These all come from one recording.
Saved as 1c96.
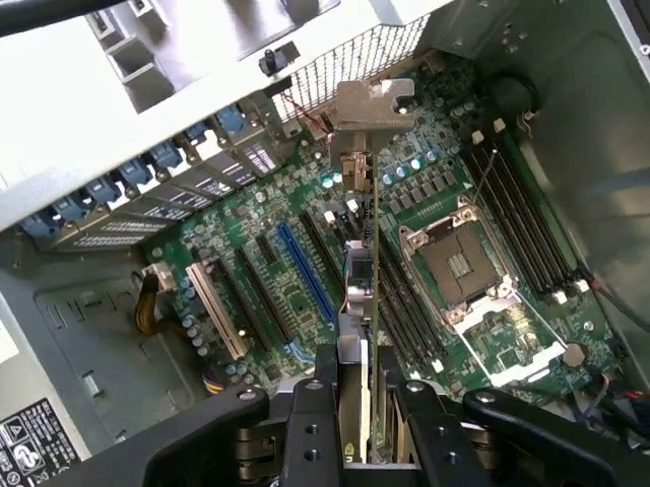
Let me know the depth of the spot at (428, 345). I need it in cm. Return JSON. {"value_cm": 33.2}
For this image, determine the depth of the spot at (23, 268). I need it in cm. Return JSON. {"value_cm": 21.3}
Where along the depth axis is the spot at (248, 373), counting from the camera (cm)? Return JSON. {"value_cm": 33.9}
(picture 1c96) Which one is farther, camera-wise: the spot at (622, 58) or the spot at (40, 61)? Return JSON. {"value": "spot at (40, 61)"}
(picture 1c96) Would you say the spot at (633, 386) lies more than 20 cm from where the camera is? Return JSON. {"value": true}
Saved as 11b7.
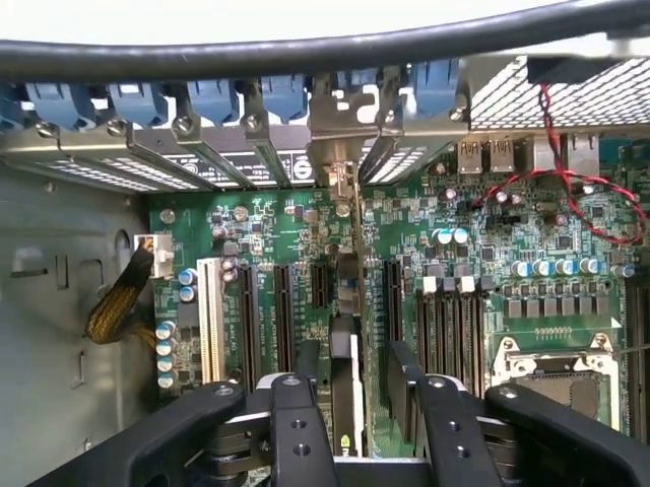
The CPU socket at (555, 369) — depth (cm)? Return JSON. {"value_cm": 23.1}
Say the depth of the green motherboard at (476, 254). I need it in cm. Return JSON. {"value_cm": 23.1}
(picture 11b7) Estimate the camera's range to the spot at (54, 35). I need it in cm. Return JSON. {"value_cm": 7.4}
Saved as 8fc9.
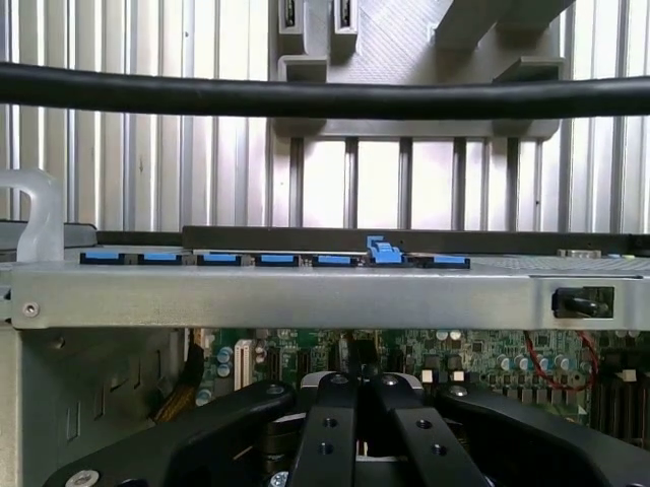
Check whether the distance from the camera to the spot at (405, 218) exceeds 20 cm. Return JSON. {"value": true}
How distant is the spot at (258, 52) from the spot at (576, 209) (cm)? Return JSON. {"value_cm": 26.0}
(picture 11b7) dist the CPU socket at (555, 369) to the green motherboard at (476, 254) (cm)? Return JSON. {"value_cm": 8.2}
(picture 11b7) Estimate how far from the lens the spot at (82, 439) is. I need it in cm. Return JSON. {"value_cm": 17.0}
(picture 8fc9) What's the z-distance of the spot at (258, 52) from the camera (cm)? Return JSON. {"value_cm": 28.3}
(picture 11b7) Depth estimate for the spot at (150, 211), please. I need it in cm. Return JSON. {"value_cm": 23.0}
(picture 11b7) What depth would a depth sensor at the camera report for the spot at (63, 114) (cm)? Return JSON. {"value_cm": 10.7}
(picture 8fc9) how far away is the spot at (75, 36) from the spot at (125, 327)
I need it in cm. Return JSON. {"value_cm": 26.4}
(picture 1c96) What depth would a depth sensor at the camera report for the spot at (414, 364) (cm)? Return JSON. {"value_cm": 33.2}
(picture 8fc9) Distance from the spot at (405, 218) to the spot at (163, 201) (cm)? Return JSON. {"value_cm": 17.5}
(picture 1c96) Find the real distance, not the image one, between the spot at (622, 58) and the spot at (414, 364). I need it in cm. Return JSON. {"value_cm": 24.6}
